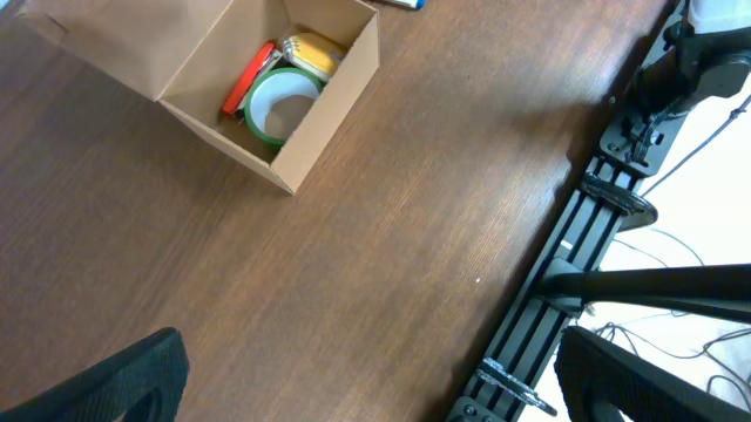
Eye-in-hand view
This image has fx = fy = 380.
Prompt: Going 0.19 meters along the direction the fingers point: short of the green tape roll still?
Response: Yes

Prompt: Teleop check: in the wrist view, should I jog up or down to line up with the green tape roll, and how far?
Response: Up: 0.014 meters

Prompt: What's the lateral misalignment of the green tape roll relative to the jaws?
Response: Left: 0.098 meters

